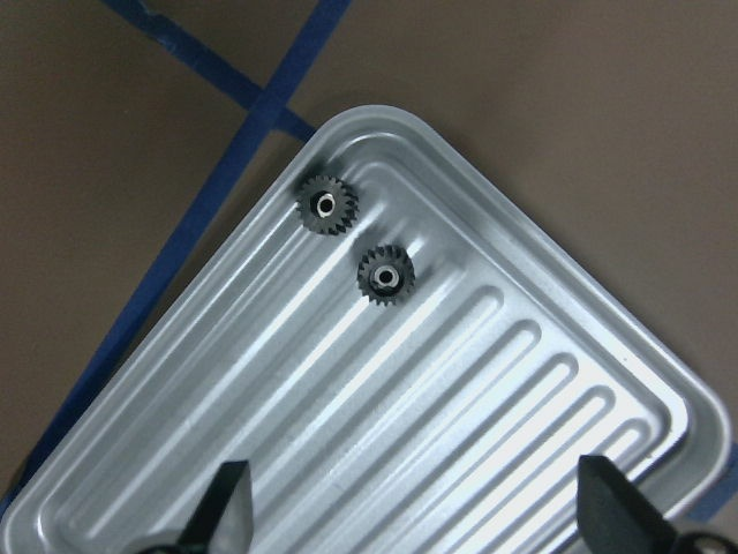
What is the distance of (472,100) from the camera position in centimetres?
19.8

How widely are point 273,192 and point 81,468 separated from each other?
5.88 inches

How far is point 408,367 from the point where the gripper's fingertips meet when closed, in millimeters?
61

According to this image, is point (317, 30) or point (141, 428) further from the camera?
point (141, 428)

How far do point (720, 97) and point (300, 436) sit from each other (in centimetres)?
20.7

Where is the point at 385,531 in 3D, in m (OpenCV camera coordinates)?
(0.006, 0.110, 0.231)

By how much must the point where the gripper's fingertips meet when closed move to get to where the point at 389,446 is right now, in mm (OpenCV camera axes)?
(-4, 13, 63)

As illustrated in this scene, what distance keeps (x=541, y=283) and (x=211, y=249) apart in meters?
0.130

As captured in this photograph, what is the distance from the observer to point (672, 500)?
216mm

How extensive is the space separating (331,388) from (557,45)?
15.6 centimetres

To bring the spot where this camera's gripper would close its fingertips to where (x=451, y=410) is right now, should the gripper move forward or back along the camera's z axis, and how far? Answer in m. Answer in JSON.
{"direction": "forward", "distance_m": 0.059}

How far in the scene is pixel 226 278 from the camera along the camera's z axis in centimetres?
21.2

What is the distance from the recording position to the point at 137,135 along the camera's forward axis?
207 millimetres

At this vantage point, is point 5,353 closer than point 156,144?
No

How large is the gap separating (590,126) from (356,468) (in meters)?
0.164

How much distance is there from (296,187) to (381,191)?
0.104 ft

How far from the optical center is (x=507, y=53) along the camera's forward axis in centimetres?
19.4

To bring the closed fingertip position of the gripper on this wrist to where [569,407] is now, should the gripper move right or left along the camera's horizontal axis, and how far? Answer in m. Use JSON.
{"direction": "right", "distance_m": 0.068}

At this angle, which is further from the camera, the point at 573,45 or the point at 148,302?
the point at 148,302

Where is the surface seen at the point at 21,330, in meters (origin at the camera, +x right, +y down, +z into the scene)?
(-0.148, 0.023, 0.226)

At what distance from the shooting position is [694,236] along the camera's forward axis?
0.665 feet

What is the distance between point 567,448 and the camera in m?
0.219

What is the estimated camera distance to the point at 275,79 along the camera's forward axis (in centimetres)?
20.0

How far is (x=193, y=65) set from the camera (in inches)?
7.92

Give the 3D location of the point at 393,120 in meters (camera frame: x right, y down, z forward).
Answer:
(0.008, -0.056, 0.192)
